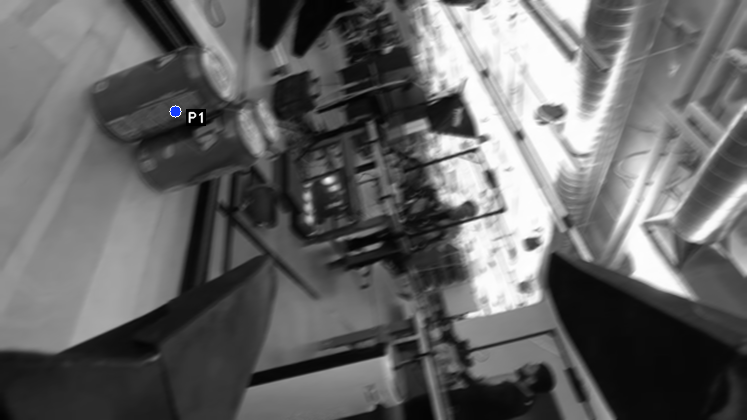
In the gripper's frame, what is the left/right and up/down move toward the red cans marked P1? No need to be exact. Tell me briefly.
I'd say 20 cm left and 1 cm up.
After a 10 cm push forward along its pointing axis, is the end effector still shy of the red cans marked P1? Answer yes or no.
yes
